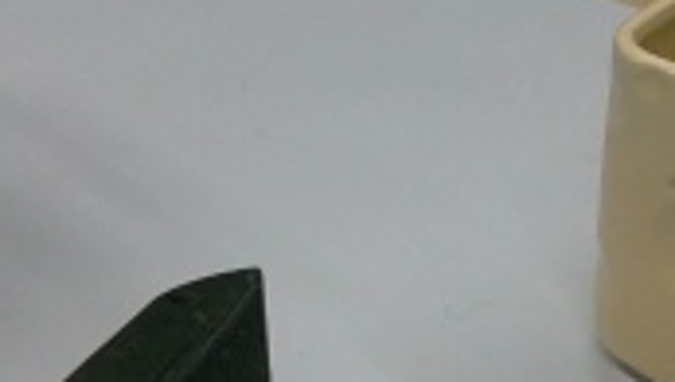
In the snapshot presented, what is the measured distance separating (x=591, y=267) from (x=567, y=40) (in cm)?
19.2

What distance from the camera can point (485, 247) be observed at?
31.7 centimetres

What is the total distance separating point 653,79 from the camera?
19.3 centimetres

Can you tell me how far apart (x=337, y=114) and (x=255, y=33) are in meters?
0.106

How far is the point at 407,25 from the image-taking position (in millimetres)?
487

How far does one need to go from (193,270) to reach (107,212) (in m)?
0.059

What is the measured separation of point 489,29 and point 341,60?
0.282 ft

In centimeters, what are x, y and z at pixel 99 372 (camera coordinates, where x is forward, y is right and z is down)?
(7.6, -2.0, 1.6)

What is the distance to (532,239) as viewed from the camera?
1.041ft

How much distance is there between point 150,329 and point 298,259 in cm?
24.3

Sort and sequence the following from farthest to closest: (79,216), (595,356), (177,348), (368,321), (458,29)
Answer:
(458,29) → (79,216) → (368,321) → (595,356) → (177,348)

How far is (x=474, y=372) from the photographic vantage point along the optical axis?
266 millimetres

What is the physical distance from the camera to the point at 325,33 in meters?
0.488

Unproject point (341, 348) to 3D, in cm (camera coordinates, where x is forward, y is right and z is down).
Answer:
(28.4, 0.2, 5.2)

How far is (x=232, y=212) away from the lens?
0.358 meters

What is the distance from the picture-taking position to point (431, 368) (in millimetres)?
270

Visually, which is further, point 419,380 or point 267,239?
point 267,239

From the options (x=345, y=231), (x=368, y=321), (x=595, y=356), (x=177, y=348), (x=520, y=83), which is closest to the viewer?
(x=177, y=348)

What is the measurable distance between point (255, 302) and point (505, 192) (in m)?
0.264

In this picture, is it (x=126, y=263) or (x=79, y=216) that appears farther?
(x=79, y=216)

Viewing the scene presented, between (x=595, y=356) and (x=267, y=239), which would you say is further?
(x=267, y=239)

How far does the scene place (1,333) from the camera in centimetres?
31.5

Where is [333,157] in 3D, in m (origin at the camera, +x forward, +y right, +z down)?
(0.382, 0.000, -0.014)
